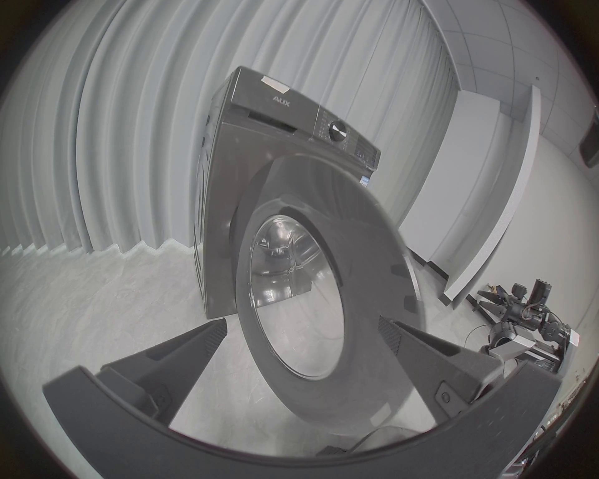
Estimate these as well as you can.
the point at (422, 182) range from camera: 200.9cm
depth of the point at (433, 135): 147.5cm
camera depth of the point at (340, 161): 48.5cm
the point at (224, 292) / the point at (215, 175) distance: 41.4cm
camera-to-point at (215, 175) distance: 31.8cm
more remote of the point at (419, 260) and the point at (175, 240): The point at (419, 260)
